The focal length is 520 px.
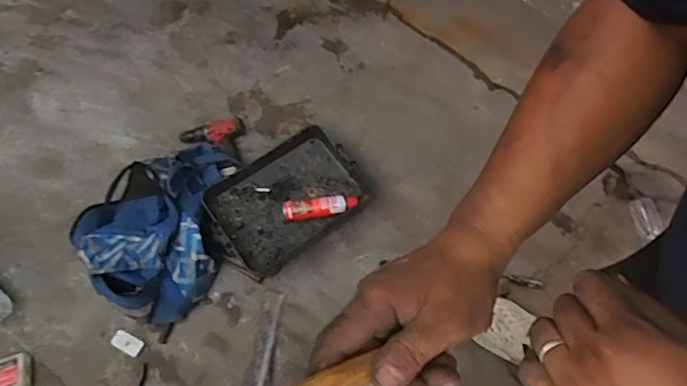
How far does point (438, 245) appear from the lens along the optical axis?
1.228ft

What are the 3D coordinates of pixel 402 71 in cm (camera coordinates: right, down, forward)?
(18.9, -38.8, 164.0)

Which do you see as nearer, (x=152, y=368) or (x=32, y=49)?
(x=152, y=368)

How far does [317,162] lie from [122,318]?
646mm

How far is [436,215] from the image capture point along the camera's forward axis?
1443 millimetres

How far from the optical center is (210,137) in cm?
153.1

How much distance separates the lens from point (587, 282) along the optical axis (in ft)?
1.126

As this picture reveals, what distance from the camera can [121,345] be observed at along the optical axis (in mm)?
1341

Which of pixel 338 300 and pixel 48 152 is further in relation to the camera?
pixel 48 152

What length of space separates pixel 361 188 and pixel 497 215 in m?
1.041

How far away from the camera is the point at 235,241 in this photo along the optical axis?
135.7 cm

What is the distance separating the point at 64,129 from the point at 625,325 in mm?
1672

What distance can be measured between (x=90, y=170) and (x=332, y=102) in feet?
2.429

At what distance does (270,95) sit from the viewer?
1.614 meters

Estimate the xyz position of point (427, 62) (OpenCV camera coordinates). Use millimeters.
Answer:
(270, -419, 1659)

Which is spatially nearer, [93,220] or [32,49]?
[93,220]

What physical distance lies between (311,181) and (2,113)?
101.5 cm

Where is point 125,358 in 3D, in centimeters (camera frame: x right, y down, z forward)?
(-54.0, 40.8, 132.9)

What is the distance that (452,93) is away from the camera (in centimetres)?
159.3

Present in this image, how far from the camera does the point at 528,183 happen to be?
38.4 centimetres

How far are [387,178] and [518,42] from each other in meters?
0.674

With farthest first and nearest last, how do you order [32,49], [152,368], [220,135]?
1. [32,49]
2. [220,135]
3. [152,368]

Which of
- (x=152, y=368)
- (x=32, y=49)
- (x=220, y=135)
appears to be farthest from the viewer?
(x=32, y=49)
